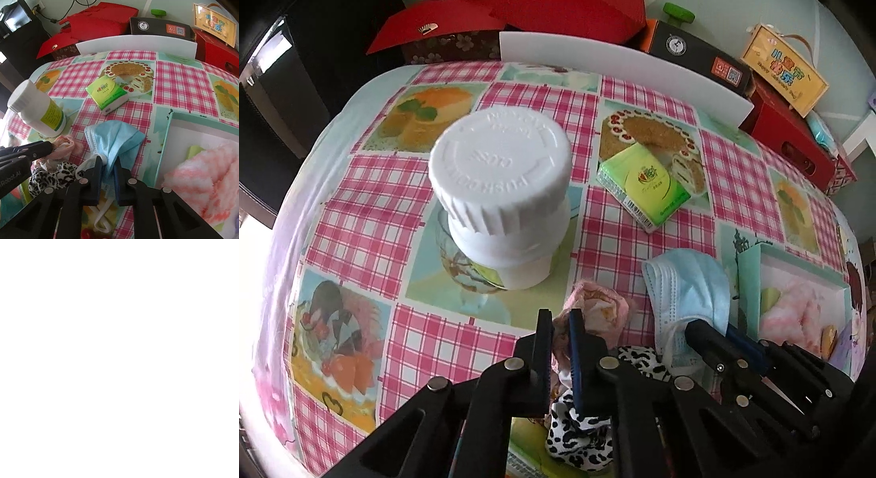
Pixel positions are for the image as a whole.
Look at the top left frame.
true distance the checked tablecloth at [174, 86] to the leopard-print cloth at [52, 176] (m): 0.224
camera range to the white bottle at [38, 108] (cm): 13.1
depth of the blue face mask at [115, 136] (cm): 12.3
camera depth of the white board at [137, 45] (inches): 9.9
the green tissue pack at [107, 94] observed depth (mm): 161
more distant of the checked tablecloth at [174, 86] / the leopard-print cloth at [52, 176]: checked tablecloth
